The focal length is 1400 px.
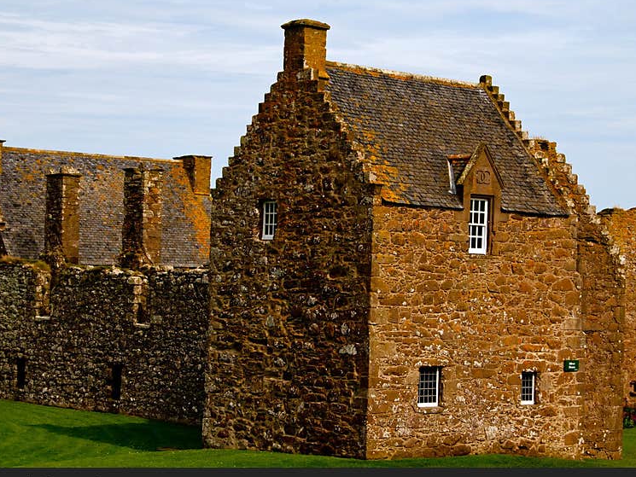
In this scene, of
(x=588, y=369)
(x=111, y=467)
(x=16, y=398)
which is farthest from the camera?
(x=16, y=398)

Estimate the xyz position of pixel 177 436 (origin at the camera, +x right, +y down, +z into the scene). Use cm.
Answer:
(-372, 523, 3691)

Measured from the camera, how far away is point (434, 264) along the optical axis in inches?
1187

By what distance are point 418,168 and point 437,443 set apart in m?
6.04

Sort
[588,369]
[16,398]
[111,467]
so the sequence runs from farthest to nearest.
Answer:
1. [16,398]
2. [588,369]
3. [111,467]

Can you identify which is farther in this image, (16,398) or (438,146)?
(16,398)

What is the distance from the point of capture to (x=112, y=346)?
41.6 meters

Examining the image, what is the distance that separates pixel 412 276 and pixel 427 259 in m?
0.54

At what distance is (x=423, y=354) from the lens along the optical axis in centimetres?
2989

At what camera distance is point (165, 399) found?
39702 mm

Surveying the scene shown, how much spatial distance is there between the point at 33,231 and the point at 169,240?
16.7 feet

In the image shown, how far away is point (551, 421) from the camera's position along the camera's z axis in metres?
32.2

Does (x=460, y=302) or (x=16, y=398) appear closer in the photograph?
(x=460, y=302)

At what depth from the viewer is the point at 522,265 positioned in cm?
3171

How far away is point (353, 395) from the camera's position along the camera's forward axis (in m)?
29.5

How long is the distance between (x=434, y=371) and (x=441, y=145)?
210 inches

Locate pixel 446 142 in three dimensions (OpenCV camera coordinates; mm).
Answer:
(2963, -2232, 32253)

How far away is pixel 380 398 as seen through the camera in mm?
29289

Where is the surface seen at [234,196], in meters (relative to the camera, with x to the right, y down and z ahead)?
(-1.97, -0.98, 32.86)

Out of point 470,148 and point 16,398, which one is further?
point 16,398

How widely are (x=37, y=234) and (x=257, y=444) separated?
21720 mm

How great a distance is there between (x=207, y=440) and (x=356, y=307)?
613cm

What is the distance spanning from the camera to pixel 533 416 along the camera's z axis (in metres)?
31.9
